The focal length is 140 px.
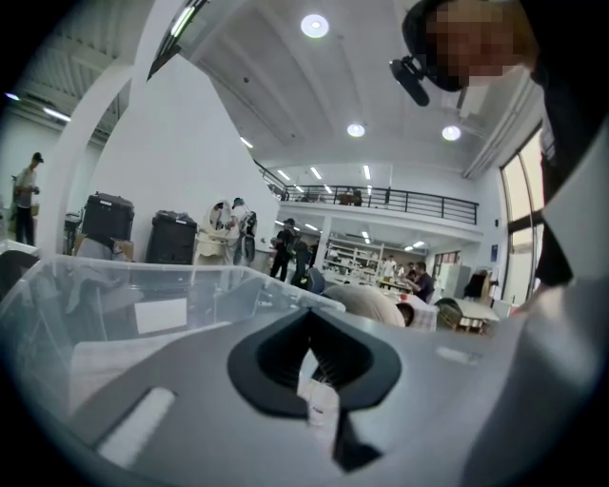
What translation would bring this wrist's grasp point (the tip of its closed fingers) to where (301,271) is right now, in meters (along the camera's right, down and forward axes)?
(-0.089, 0.546, 2.314)

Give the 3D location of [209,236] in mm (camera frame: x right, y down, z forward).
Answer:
(-1780, -6, 2379)

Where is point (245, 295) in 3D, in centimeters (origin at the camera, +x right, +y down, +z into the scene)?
(-23.0, 22.6, 50.7)

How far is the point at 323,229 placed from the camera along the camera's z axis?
17.572 feet

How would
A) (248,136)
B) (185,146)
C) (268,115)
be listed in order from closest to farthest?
(185,146)
(268,115)
(248,136)

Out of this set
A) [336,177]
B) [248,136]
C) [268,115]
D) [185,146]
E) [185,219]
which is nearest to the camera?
[185,219]

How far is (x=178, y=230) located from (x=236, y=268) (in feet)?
5.219

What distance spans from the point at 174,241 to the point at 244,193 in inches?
78.43

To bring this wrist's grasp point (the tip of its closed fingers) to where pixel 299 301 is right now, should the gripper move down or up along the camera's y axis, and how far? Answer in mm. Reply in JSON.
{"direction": "down", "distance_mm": 150}

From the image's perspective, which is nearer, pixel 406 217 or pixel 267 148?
pixel 406 217

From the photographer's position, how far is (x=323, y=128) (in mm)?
5232

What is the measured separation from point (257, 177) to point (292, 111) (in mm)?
3809

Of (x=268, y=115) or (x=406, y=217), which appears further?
(x=268, y=115)

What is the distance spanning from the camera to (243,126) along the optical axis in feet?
18.192

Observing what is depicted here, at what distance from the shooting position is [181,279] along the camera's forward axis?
1.060ft

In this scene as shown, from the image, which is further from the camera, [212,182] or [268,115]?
[268,115]

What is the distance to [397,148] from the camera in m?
4.958

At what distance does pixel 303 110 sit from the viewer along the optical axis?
14.959 feet

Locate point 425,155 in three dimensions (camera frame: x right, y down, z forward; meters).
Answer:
(5.084, -3.452, 4.547)

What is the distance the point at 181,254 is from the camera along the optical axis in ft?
4.871

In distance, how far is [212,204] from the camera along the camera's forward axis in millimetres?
2454

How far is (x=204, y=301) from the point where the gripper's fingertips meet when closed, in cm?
47.1

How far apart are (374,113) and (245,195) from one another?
5.288m

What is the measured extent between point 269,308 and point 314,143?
24.012 feet

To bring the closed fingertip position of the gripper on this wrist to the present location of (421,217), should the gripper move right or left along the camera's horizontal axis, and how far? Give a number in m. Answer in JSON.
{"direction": "right", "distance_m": 3.682}

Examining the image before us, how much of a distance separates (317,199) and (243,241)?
4.459m

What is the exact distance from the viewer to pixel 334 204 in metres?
5.260
